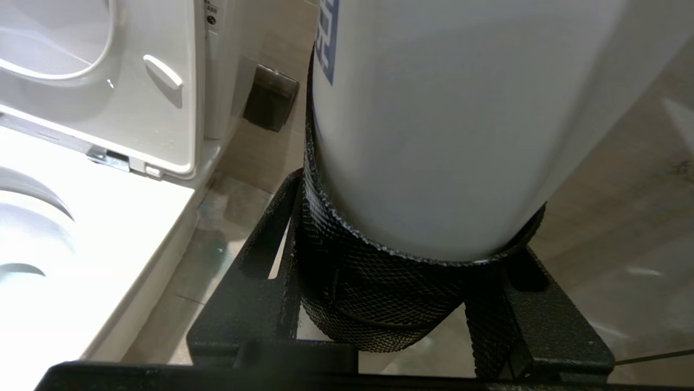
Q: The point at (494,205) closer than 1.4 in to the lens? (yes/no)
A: No
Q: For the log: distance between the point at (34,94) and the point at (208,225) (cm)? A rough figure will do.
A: 58 cm
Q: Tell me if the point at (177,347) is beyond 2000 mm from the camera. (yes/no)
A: No
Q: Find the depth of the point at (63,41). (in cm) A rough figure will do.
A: 39 cm
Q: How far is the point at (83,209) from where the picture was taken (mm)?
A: 446 mm
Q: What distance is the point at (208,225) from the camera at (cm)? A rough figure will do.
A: 96 cm
